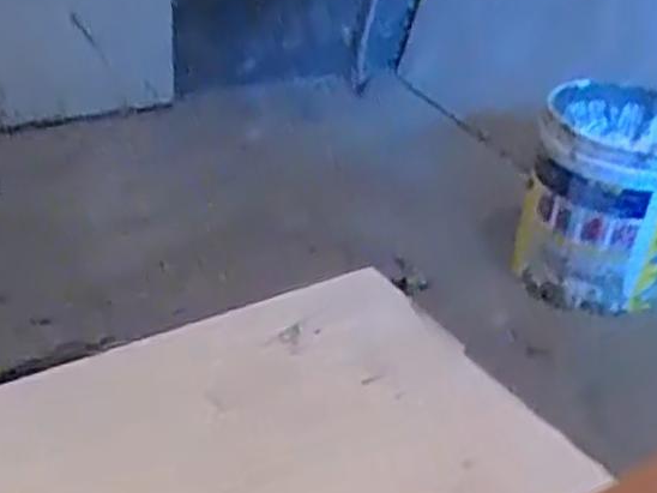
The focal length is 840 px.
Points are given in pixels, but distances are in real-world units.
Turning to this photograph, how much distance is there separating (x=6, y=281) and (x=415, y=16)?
85.4cm

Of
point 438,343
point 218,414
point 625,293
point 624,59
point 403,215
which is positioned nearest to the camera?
point 218,414

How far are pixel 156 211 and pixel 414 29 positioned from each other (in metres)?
0.57

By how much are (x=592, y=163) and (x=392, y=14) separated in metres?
0.63

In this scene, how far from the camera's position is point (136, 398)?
700mm

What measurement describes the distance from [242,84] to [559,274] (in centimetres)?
61.4

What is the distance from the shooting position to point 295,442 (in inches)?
27.09

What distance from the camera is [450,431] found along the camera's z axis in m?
0.70

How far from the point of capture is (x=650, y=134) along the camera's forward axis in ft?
3.14

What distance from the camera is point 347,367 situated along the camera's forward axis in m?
0.76

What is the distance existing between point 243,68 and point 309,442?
0.77 m

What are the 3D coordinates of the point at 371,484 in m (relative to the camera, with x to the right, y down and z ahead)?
(0.033, 0.184, 0.657)

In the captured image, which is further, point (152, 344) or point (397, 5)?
point (397, 5)

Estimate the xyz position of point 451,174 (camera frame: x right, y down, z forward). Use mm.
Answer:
(201, -118, 1393)

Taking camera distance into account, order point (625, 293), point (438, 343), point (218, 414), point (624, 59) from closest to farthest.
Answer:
point (218, 414) < point (438, 343) < point (625, 293) < point (624, 59)

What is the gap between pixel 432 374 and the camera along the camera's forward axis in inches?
30.05

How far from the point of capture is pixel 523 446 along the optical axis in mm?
702

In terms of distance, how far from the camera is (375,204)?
1.29 metres

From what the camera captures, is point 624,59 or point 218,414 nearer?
point 218,414

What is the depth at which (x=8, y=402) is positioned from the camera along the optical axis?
690mm

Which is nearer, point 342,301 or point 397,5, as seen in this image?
point 342,301

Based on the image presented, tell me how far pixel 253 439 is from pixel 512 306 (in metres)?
0.33

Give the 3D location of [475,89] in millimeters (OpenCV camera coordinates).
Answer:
(245, -263, 1424)
